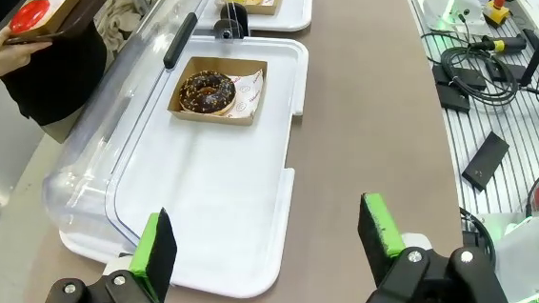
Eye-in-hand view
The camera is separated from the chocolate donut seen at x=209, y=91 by 22.1 in.
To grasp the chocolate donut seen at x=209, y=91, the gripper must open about 3.6 in.
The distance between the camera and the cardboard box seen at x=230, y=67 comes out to 23.9 in.
